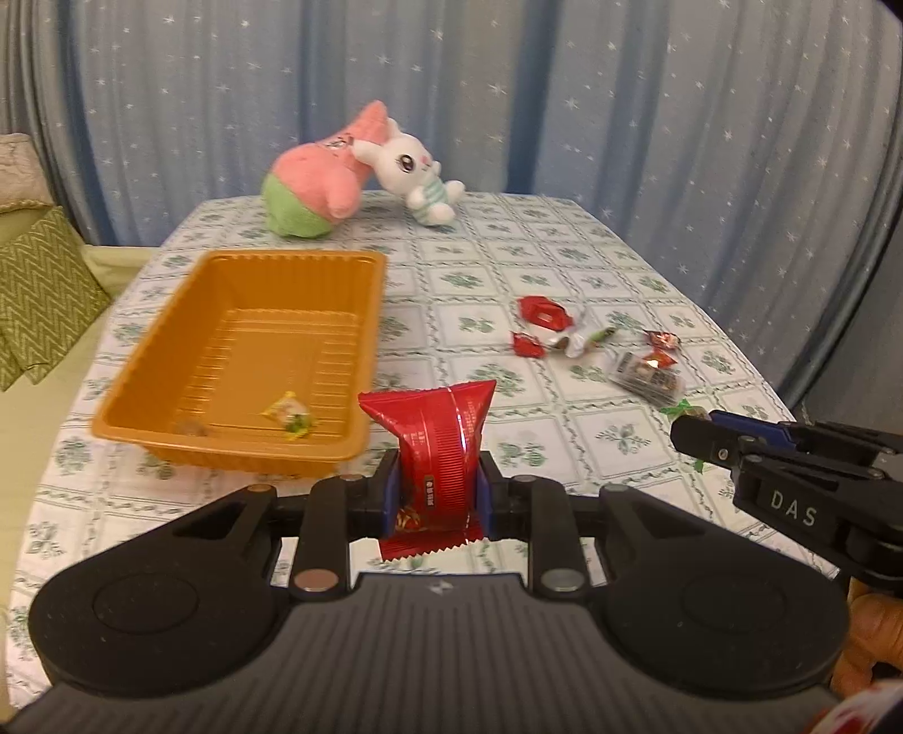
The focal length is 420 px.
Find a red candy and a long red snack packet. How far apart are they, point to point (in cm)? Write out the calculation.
Red candy: at (525, 345), depth ≈ 41.7 cm
Long red snack packet: at (437, 427), depth ≈ 13.8 cm
Gap in the image plane ≈ 9.3 cm
Depth gap = 41.7 − 13.8 = 27.9 cm
Straight-line distance = √(gap in the image plane² + depth gap²) = √(9.3² + 27.9²) = 29.4 cm
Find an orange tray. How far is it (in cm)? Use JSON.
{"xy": [258, 324], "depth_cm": 42.8}
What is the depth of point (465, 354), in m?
0.422
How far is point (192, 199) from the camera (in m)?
0.939
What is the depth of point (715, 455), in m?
0.162
